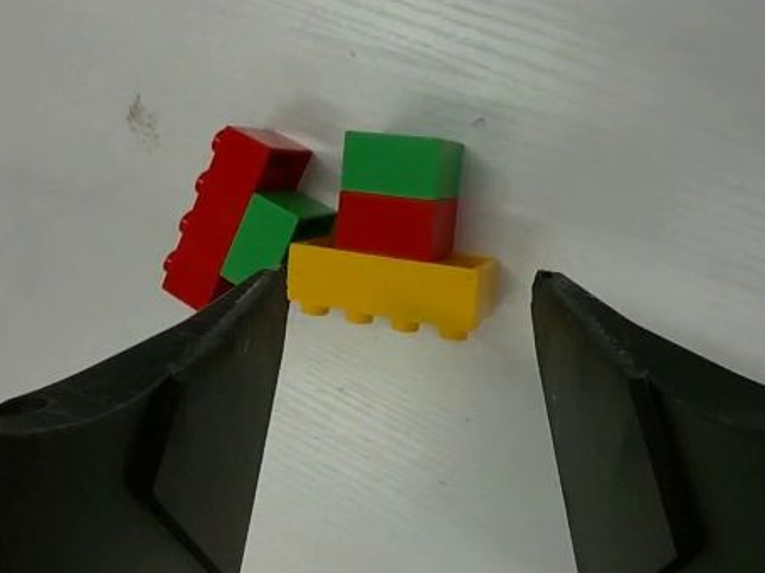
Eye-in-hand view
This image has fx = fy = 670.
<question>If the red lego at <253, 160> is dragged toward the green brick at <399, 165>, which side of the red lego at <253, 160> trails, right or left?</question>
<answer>left</answer>
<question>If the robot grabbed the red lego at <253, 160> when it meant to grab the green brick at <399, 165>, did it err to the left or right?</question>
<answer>left</answer>
